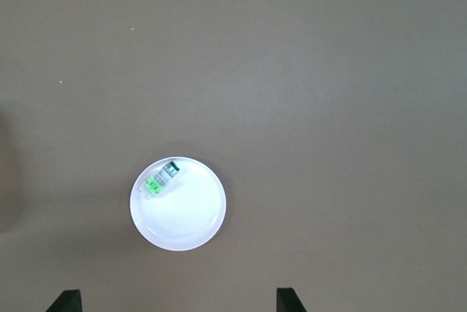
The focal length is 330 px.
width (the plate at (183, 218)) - 18.5 centimetres.
